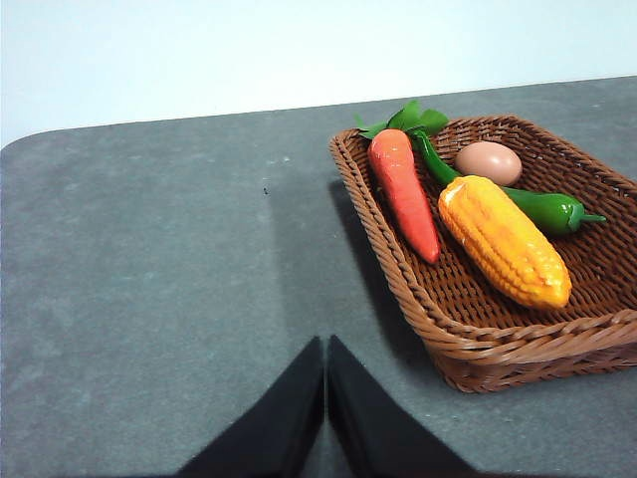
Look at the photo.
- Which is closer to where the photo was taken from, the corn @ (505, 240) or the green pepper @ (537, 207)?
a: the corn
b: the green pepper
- a
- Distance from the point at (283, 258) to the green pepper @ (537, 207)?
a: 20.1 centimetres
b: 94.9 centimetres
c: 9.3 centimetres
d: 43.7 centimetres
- a
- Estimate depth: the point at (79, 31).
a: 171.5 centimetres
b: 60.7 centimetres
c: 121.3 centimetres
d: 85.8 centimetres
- b
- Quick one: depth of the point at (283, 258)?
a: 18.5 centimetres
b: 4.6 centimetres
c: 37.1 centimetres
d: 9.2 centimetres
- c
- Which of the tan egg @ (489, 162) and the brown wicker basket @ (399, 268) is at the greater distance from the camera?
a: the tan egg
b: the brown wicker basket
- a
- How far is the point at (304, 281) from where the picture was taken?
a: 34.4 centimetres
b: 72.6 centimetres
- a
